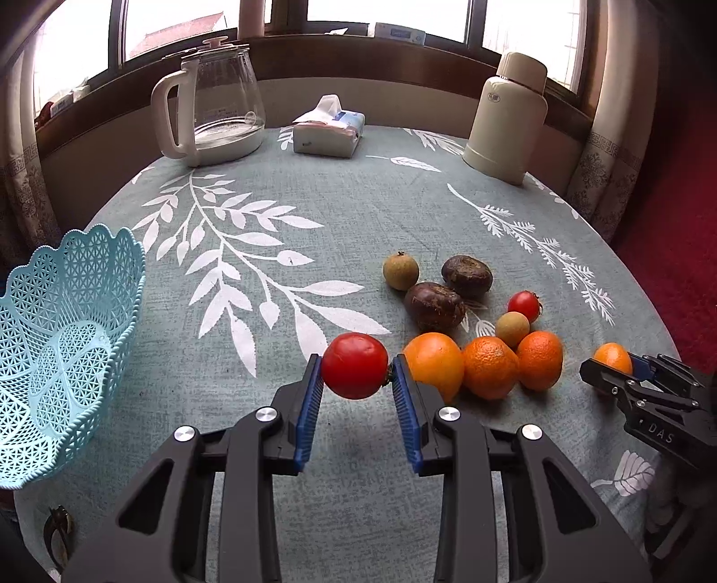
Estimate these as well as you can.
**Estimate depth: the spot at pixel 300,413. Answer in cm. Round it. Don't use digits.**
eight centimetres

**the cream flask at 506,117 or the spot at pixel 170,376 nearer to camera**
the spot at pixel 170,376

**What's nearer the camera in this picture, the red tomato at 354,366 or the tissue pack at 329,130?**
the red tomato

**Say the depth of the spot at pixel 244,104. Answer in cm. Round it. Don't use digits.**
thirty-three centimetres

